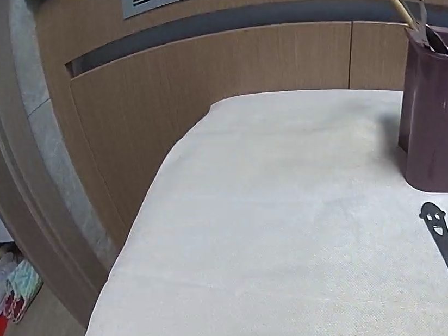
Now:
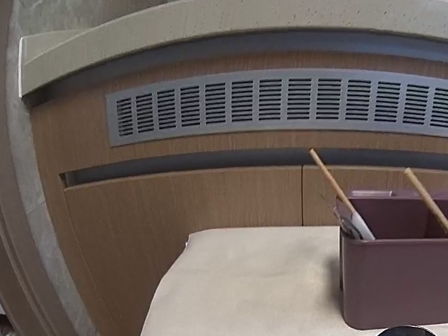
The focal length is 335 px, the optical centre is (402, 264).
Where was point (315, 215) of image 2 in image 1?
[364, 78]
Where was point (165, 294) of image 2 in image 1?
[176, 160]
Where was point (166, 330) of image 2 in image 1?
[172, 197]
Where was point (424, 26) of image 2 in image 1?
out of view
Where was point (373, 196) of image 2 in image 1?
out of view
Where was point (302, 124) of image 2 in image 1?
out of view
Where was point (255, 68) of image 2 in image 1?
out of view
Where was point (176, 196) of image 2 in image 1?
[199, 60]
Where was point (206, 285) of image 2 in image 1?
[228, 145]
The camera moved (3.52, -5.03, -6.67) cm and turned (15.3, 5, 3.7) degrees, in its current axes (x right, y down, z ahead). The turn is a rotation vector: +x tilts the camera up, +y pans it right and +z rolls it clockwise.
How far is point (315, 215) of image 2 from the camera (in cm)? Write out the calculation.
Same point in image 1: (364, 78)
Lens distortion: too large to triangulate
Estimated depth ≈ 46.2 cm
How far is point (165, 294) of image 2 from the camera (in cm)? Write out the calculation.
Same point in image 1: (176, 160)
Lens distortion: too large to triangulate
Estimated depth ≈ 30.9 cm
